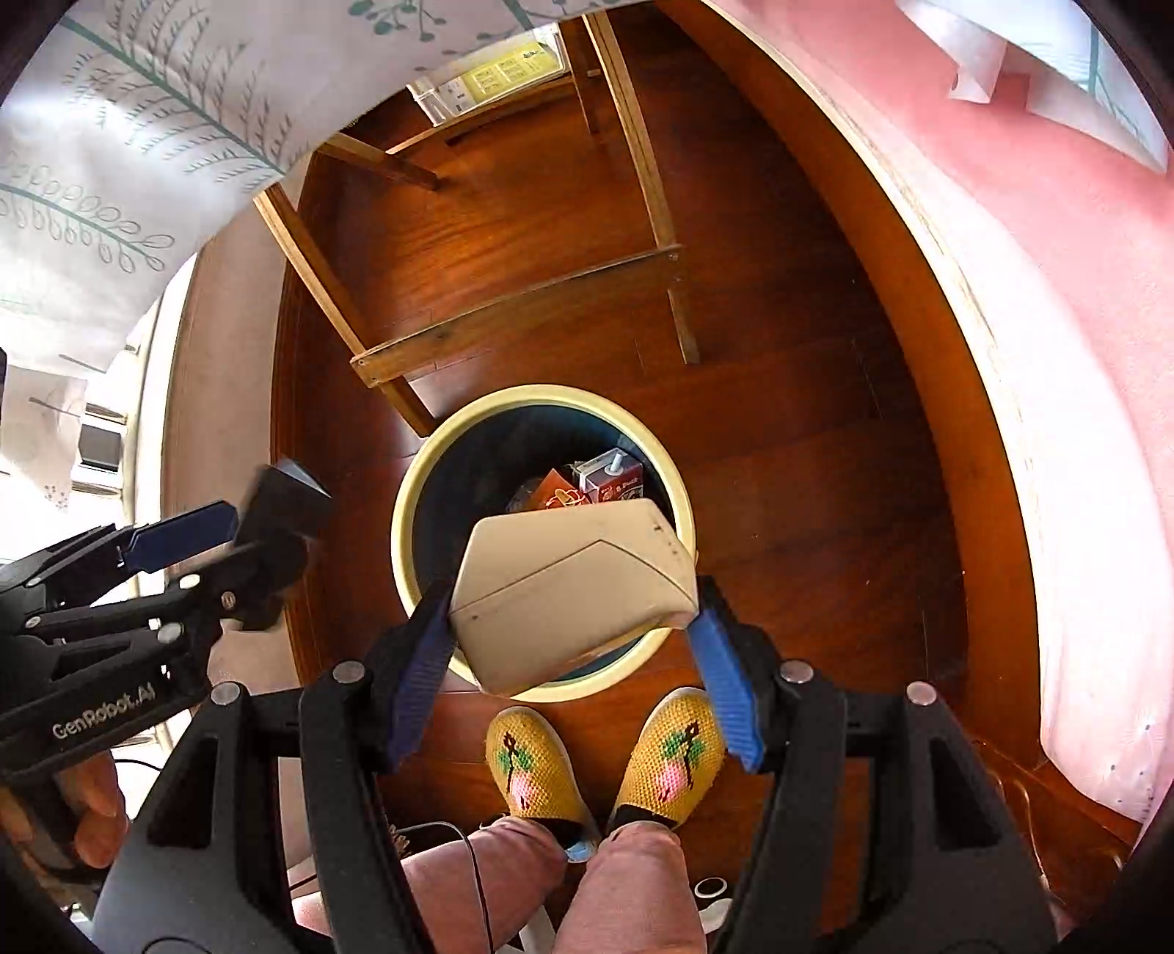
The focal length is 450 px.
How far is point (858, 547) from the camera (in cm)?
48.7
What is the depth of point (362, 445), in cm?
70.7
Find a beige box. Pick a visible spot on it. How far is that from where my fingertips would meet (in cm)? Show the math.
Where the fingertips would meet: pixel (580, 583), depth: about 12.9 cm
Beige box: pixel (579, 579), depth: about 10.1 cm
Forward = object depth - fingertip depth = 10.1 - 12.9 = -2.8 cm
Right of the fingertips: about -0.1 cm
Down from the fingertips: about -0.9 cm
Total distance = sqrt(forward^2 + right^2 + down^2) = sqrt((-2.8)^2 + (-0.1)^2 + (-0.9)^2) = 2.9 cm
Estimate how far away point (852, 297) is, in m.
0.534
